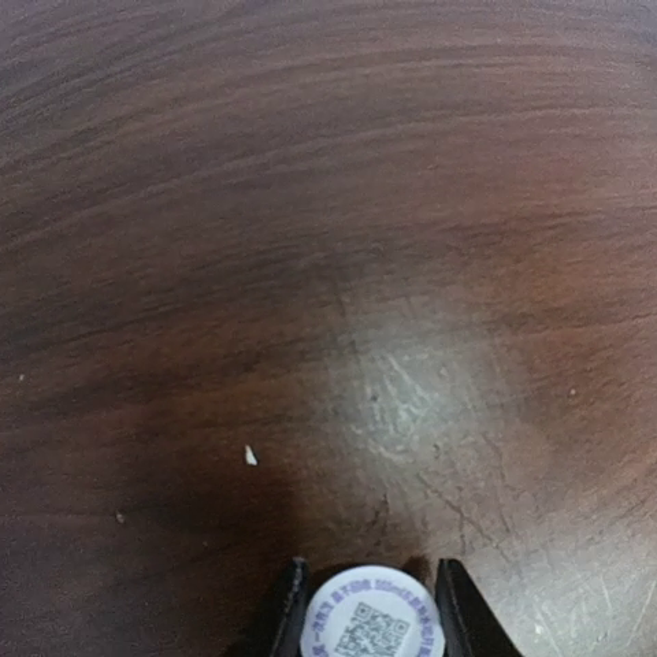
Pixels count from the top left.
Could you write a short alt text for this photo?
A white cap with a QR code between black gripper fingers above a dark wood-grain surface.
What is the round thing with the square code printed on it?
A white bottle cap
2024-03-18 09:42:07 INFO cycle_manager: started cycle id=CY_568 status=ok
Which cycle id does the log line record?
The log line records cycle id CY_568.
whats the distance gripper tips -> the whitish bottle cap seen at (372,628)
(Unit: cm)
1.3
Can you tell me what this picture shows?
A close view of a scratched, dark brown wood-grain surface with a few pale specks, and a white cap with a QR code and purple lettering between two black gripper fingers at the bottom edge.
